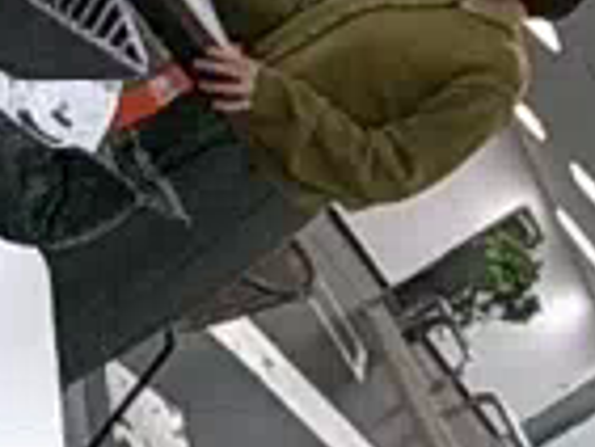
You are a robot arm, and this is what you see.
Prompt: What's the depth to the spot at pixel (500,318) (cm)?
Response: 899.6

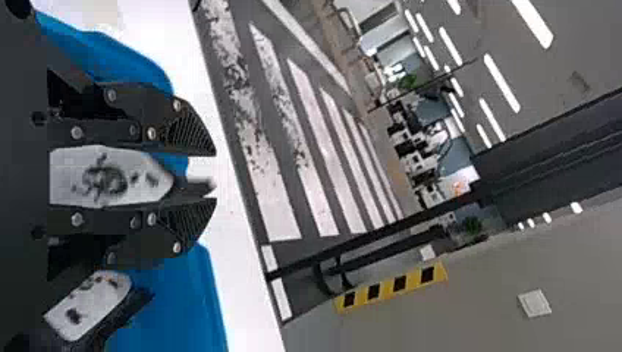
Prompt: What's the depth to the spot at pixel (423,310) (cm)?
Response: 200.9

